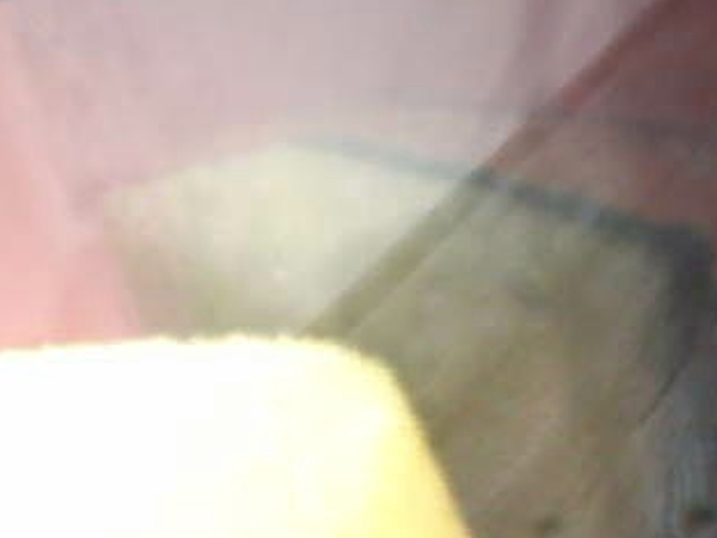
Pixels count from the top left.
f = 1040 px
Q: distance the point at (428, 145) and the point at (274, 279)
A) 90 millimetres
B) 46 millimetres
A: A
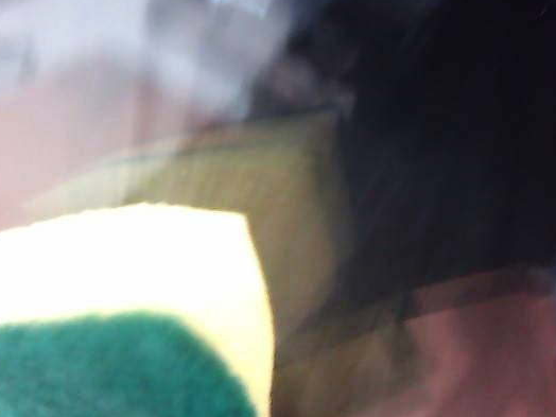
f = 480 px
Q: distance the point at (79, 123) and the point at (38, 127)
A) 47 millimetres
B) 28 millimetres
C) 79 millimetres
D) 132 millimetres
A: A
